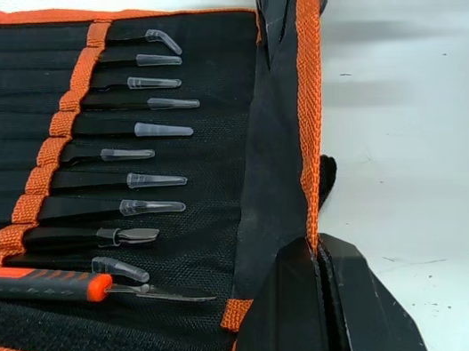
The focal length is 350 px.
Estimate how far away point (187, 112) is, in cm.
16.0
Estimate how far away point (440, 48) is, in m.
0.202
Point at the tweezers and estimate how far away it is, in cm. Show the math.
Position in the image: (131, 156)
Endpoints: (60, 154), (154, 154)
Apparent span = 154 - 60 = 94 px
Physical span ≈ 4.1 cm
Distance = focal length * physical span / apparent span = 350 * 4.1 / 94 = 15.3 cm
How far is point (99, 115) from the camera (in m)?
0.165
